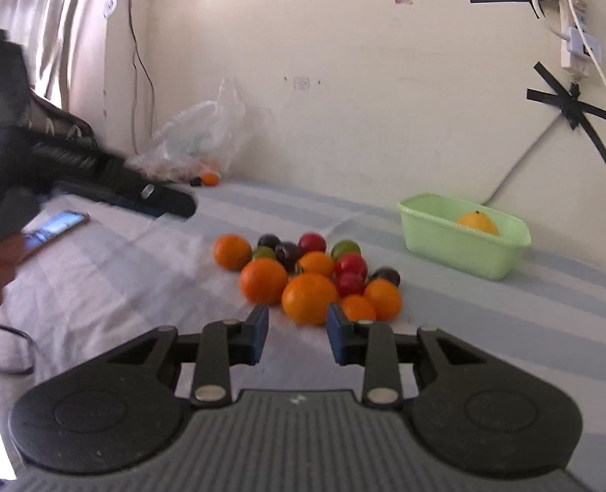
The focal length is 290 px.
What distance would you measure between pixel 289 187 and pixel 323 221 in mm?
211

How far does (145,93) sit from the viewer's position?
0.703 meters

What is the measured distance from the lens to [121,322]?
0.193 metres

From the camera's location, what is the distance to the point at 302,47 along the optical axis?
0.470 metres

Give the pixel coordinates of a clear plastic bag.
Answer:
(201,142)

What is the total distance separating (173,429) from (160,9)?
98.7cm

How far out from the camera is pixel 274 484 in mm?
33

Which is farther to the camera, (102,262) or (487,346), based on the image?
(102,262)

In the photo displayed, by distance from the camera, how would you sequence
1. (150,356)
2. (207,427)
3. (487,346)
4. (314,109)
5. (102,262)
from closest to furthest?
1. (207,427)
2. (150,356)
3. (487,346)
4. (102,262)
5. (314,109)

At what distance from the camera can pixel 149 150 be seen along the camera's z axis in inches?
22.01

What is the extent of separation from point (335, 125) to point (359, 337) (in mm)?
484

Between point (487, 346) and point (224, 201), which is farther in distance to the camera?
point (224, 201)

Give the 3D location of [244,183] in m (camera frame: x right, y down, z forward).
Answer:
(-0.125, -0.132, 0.601)

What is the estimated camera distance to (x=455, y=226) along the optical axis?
0.279 meters

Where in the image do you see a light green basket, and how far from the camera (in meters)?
(462,240), 0.283 meters

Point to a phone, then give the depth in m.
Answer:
(54, 228), 0.319 m

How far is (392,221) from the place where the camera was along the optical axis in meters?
0.429

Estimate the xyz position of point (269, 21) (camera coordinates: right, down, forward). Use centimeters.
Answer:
(-6.7, -46.6, 47.1)

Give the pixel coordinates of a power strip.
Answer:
(576, 36)

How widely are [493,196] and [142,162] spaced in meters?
0.686

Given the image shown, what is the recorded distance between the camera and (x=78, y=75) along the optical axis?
63.2cm
